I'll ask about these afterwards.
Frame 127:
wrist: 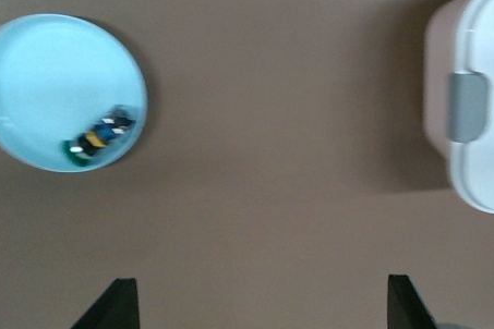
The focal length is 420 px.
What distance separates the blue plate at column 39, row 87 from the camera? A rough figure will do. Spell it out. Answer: Four hundred ninety-one millimetres.
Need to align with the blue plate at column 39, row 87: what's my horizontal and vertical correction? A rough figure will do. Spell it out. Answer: Two hundred eighty-six millimetres left, then seventy-six millimetres up.
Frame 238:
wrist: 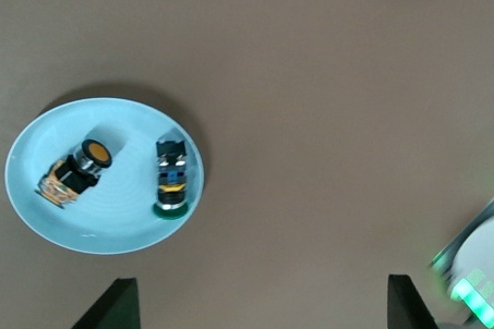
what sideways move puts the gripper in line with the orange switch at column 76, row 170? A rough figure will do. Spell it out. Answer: One hundred ninety-eight millimetres left.
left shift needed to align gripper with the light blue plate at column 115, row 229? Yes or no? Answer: Yes.
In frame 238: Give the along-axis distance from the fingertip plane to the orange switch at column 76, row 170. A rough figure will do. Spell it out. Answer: Two hundred forty-one millimetres.
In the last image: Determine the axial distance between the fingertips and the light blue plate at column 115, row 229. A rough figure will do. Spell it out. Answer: Three hundred millimetres.
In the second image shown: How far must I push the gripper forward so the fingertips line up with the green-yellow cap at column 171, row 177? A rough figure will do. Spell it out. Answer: Two hundred fifty-seven millimetres.
